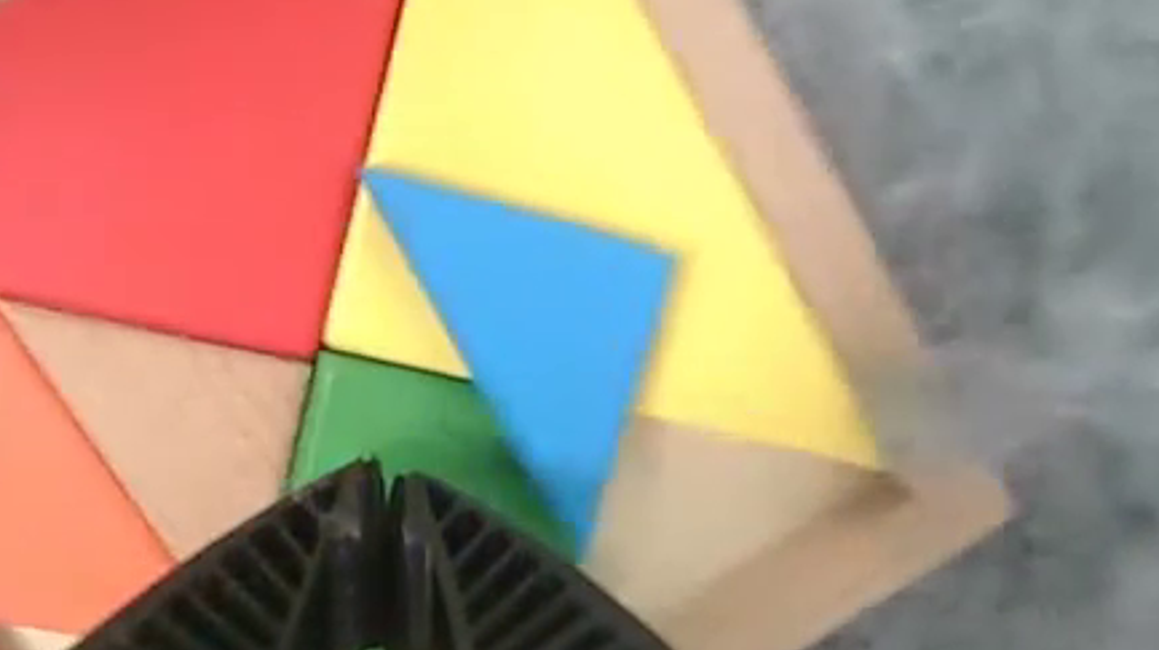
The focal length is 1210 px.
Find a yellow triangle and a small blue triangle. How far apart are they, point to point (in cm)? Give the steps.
Yellow triangle: pixel (528, 68), depth: about 13.5 cm
Small blue triangle: pixel (542, 322), depth: about 13.8 cm
Offset across the image: about 2.8 cm
Depth offset = 13.8 - 13.5 = 0.3 cm
Total distance = sqrt(offset across the image^2 + depth offset^2) = sqrt(2.8^2 + 0.3^2) = 2.8 cm
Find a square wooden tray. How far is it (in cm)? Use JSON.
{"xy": [756, 148], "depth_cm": 14.0}
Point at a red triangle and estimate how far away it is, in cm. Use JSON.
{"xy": [153, 121], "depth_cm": 13.0}
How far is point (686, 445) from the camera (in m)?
0.148
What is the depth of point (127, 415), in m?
0.134
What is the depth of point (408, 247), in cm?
13.4
